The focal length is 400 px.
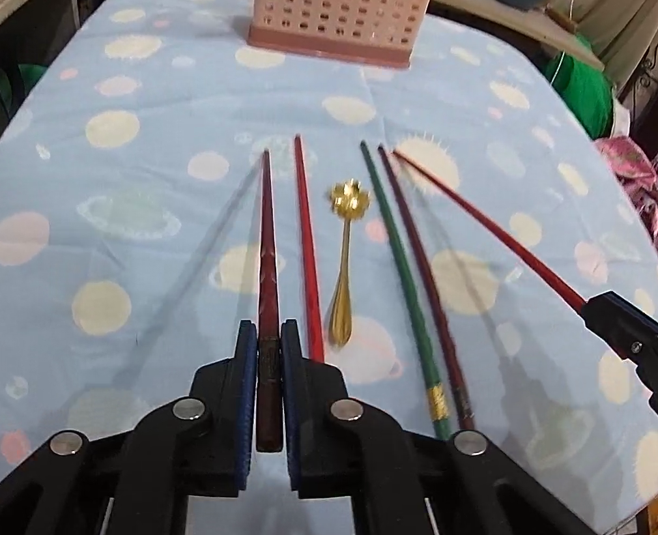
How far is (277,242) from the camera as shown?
0.818ft

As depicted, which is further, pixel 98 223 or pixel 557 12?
pixel 557 12

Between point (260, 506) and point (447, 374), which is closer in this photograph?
point (260, 506)

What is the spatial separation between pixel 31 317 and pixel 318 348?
0.542 feet

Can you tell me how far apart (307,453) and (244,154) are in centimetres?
24.9

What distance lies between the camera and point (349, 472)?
0.219 feet

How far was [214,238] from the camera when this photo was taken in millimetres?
240

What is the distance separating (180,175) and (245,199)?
0.049 metres

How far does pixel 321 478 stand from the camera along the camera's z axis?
66 millimetres

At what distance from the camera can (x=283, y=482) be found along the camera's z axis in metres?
0.177

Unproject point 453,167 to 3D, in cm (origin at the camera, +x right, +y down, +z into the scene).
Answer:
(10.9, -8.3, 32.8)

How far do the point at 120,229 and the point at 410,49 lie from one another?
14.14 inches

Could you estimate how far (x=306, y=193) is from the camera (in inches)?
10.79

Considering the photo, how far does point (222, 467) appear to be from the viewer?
0.210 ft

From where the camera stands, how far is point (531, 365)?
24.5 centimetres

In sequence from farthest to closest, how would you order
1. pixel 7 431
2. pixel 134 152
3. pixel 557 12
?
pixel 557 12 > pixel 134 152 > pixel 7 431

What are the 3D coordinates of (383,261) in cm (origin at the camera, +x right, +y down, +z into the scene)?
(3.6, -0.4, 26.1)

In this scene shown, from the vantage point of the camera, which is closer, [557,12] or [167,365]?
[167,365]

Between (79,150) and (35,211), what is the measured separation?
6.2 centimetres

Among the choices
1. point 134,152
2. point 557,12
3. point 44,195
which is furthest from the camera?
point 557,12

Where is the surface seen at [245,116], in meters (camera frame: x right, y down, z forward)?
(-0.066, -0.123, 0.305)

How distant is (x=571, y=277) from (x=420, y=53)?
0.326m

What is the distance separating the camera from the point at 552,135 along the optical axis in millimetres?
416
